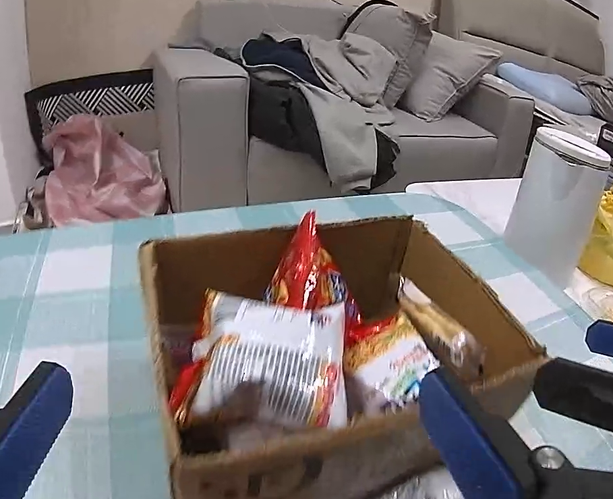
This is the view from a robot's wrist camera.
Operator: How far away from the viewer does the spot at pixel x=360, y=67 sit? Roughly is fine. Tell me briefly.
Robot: The camera is 1.8 m from the spot at pixel x=360, y=67.
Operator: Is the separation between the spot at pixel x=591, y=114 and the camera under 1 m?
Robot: No
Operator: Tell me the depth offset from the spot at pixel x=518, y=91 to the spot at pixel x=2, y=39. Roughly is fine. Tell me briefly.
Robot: Around -0.7 m, I think.
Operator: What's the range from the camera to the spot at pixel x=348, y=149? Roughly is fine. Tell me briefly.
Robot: Roughly 1.6 m.
